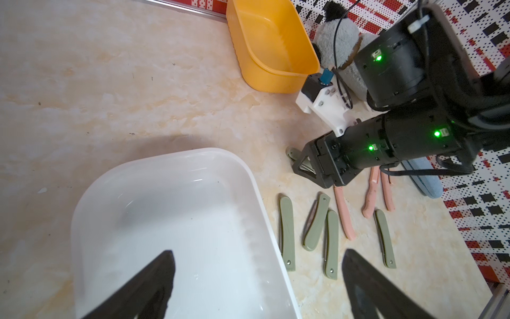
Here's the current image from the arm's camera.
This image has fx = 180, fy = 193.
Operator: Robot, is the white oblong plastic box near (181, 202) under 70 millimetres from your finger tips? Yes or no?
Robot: no
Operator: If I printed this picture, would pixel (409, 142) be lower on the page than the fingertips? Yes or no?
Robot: no
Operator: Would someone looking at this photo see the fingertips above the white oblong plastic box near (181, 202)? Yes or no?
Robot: no
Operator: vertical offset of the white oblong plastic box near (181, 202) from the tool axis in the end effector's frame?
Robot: 66 millimetres down
